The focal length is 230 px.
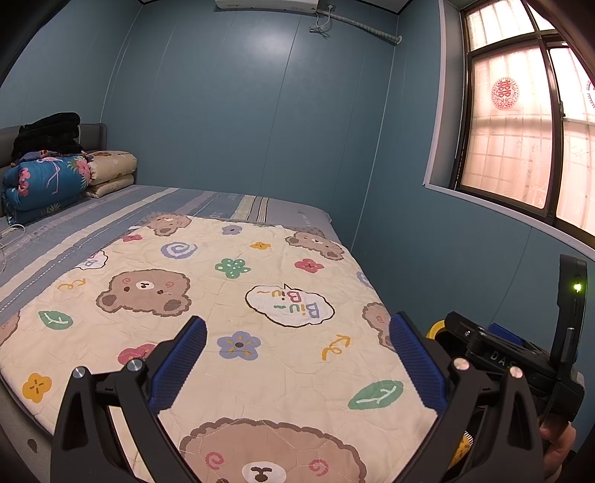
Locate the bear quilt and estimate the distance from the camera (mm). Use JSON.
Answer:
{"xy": [231, 334], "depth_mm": 391}

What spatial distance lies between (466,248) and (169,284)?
954 millimetres

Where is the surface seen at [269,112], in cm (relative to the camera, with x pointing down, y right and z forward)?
(-110.1, -22.1, 154.8)

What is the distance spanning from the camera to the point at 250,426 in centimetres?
22.3

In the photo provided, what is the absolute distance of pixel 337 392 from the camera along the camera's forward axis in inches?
11.78

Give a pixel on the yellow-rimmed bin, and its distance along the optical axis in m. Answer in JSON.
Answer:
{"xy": [434, 329], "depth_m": 0.431}

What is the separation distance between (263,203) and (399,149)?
40.16 inches

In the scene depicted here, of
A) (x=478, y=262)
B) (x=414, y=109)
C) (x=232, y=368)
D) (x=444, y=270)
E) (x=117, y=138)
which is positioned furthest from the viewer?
(x=117, y=138)

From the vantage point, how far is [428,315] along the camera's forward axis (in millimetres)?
839

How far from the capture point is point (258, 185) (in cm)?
177.8

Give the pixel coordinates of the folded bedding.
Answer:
(48, 178)

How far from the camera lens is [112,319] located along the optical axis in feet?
1.06

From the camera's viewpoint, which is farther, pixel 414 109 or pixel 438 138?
pixel 414 109

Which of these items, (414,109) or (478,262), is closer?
(478,262)

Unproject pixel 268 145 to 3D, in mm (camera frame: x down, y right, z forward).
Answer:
(-849, -227, 1654)

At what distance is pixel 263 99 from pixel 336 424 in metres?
1.95

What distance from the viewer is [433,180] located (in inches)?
38.63

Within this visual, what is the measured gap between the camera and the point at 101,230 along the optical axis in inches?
27.90

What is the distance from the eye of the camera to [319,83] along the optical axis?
1.45 meters

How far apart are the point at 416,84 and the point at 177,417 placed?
1.81 meters
